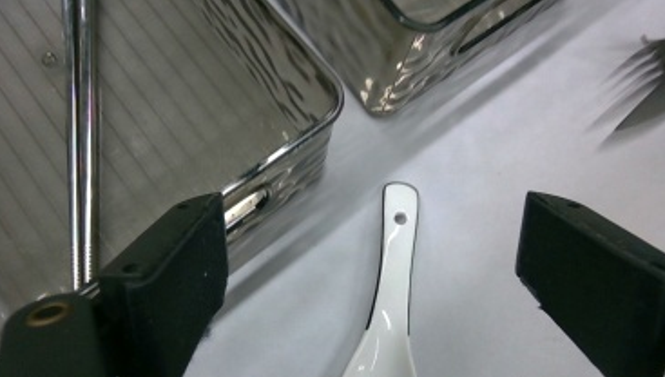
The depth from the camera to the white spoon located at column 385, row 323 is 17.5 cm.
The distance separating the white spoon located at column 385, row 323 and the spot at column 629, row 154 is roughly 16.1 cm.
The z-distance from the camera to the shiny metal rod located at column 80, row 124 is 18.7 cm.
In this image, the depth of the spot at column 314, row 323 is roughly 17.8 cm.
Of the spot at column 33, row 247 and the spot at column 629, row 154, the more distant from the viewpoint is the spot at column 629, row 154.
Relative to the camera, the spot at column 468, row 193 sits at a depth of 19.7 cm.
